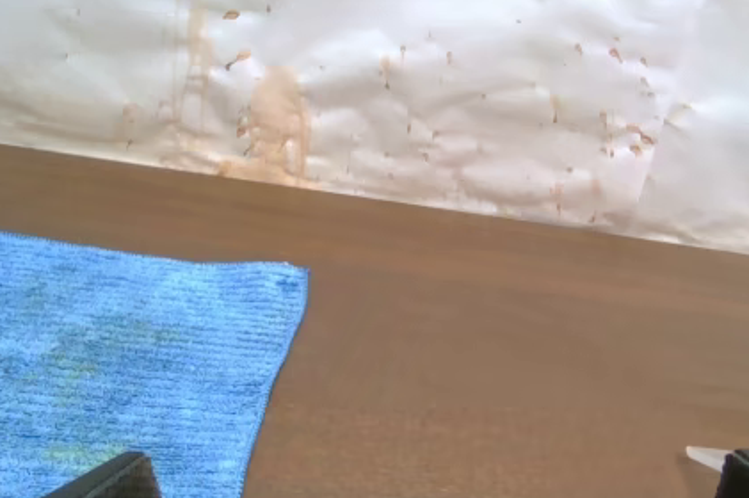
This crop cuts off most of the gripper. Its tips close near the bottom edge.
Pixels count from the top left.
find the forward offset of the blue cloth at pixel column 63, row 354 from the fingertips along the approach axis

approx. 7.7 in

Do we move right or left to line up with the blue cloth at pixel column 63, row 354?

left

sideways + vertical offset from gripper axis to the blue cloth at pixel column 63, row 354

left: 8.9 in, down: 4.7 in

